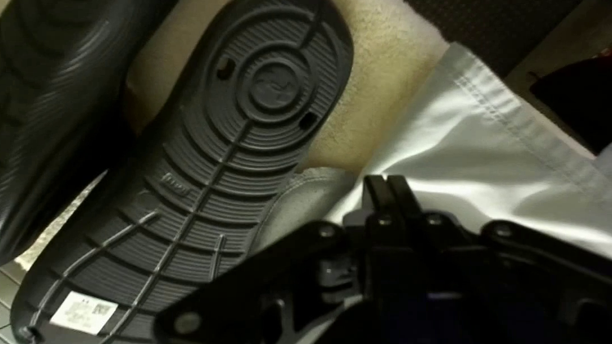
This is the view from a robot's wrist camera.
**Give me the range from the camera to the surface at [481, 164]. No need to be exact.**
24 cm

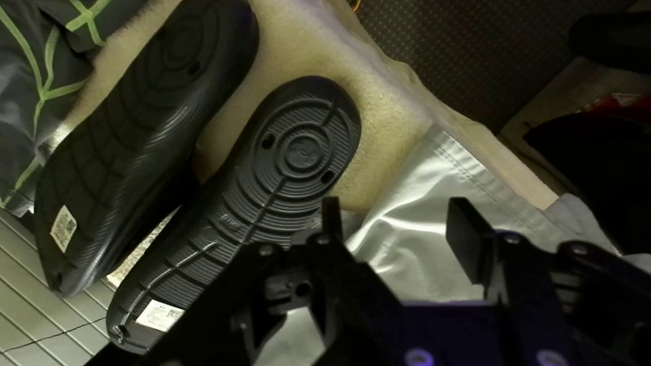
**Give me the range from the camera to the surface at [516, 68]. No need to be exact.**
120 cm

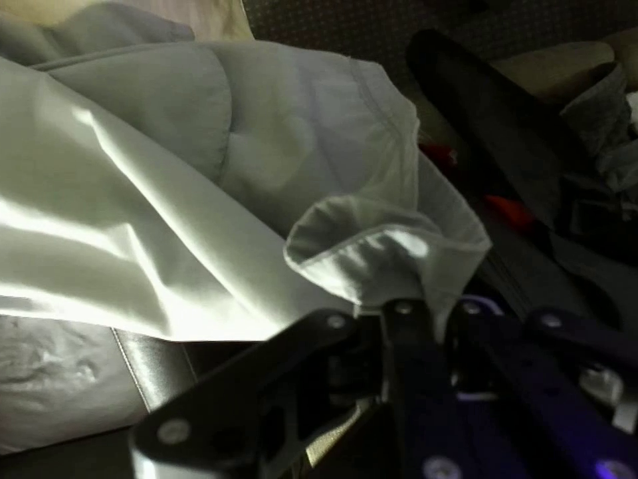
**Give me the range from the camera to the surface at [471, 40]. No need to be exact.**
127 cm

